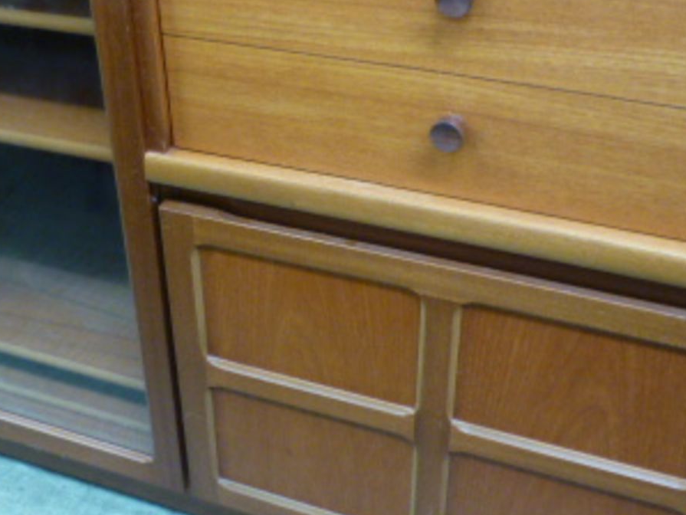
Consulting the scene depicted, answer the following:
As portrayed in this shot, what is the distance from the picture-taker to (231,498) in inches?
51.6

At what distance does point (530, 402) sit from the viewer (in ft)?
3.48

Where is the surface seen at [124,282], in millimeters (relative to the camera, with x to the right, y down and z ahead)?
(-320, 36, 1480)

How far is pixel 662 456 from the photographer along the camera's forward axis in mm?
1045

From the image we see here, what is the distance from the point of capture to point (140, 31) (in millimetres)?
951

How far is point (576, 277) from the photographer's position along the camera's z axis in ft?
3.17

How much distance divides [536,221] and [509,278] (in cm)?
7

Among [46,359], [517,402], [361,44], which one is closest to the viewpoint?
[361,44]

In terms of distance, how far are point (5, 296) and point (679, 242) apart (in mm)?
969

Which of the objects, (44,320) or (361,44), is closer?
(361,44)

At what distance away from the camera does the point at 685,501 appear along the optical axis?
1060 millimetres

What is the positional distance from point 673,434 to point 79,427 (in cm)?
76

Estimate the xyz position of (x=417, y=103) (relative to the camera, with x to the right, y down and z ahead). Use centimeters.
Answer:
(7, -14, 92)

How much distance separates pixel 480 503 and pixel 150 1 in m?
0.66

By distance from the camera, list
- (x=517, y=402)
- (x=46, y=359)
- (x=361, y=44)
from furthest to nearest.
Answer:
1. (x=46, y=359)
2. (x=517, y=402)
3. (x=361, y=44)

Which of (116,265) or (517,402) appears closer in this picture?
(517,402)

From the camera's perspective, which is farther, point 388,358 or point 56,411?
point 56,411

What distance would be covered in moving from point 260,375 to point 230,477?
201mm

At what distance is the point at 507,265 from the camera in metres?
0.98

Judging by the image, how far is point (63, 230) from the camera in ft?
5.02

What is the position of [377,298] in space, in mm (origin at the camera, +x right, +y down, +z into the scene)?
(34, 41, 1047)

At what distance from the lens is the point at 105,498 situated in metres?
1.43

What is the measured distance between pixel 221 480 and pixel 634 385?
1.80 ft
